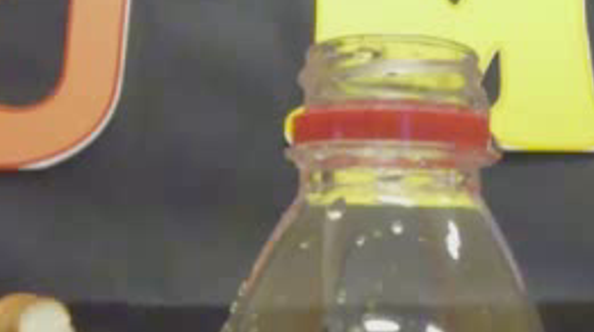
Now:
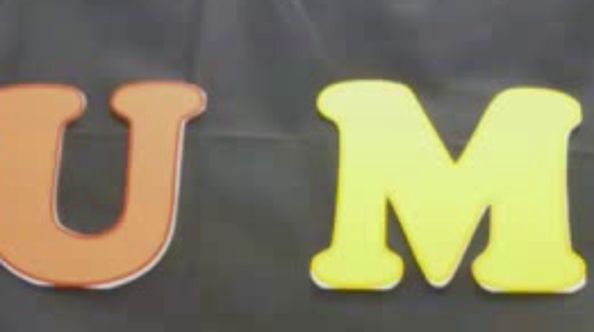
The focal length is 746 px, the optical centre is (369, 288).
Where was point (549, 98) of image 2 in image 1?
out of view
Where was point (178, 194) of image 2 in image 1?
[126, 52]
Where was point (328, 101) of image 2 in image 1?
out of view
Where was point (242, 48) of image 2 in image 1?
out of view
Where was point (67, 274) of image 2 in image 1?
out of view
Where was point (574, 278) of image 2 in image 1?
out of view
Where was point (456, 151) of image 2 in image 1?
out of view
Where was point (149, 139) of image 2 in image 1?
out of view
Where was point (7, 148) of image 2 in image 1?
out of view
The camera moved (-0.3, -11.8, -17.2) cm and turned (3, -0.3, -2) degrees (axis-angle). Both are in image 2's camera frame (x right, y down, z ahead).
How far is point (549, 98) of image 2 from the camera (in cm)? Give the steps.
In image 1: out of view, so can't triangulate
Depth ≈ 92.5 cm
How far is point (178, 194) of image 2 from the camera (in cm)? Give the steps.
In image 1: (126, 52)
Lens distortion: too large to triangulate
Depth ≈ 91.4 cm
